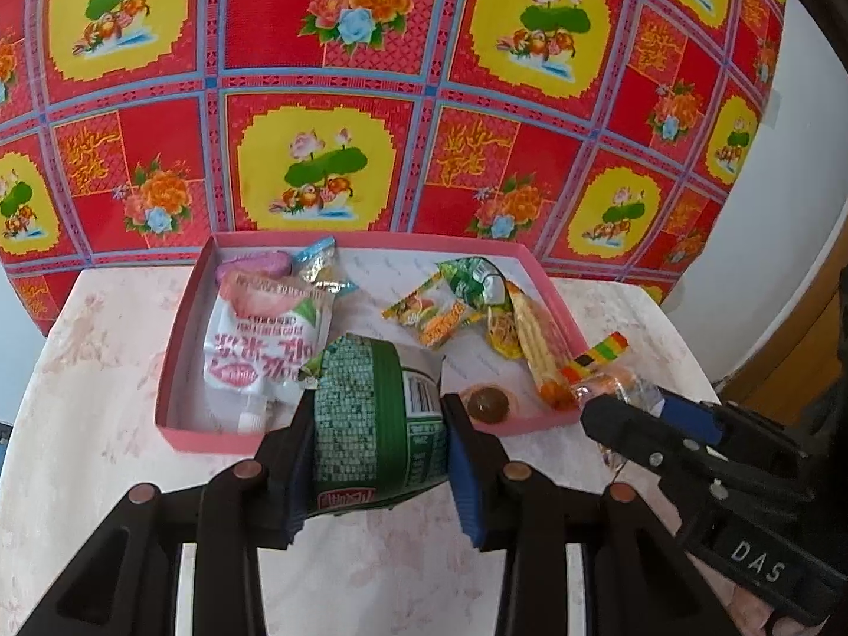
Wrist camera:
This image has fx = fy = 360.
### 3 inches: is the green snack packet at (381, 449) wider than that?
No

### what depth is the patterned cloth at (555, 79) at
I need it in inches. Roughly is fine. Say it as you would aloud.
Eight inches

